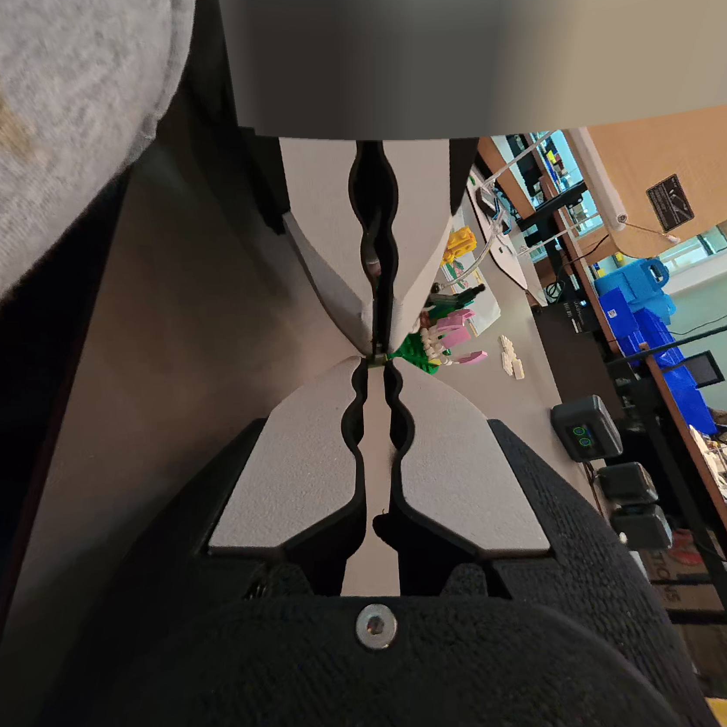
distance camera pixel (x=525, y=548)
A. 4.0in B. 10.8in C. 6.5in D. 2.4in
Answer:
D. 2.4in
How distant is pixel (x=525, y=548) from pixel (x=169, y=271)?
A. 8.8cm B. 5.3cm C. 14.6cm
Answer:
C. 14.6cm
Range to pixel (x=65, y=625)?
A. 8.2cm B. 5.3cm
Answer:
A. 8.2cm
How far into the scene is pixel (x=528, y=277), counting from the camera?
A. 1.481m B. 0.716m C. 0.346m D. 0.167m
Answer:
B. 0.716m
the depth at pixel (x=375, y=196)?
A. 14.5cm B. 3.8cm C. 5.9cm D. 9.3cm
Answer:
A. 14.5cm
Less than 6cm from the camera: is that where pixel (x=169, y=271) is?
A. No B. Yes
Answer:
A. No
